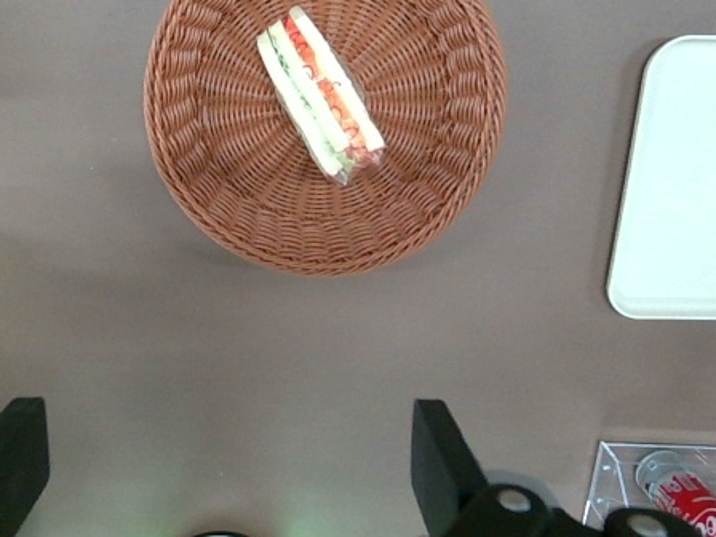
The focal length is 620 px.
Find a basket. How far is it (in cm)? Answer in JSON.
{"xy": [205, 160], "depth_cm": 55.4}
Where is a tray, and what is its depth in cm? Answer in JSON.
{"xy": [708, 186], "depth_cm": 56.8}
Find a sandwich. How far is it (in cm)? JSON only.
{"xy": [320, 95], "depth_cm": 45.8}
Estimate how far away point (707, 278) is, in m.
0.594
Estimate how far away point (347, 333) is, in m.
0.620
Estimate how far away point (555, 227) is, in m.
0.584
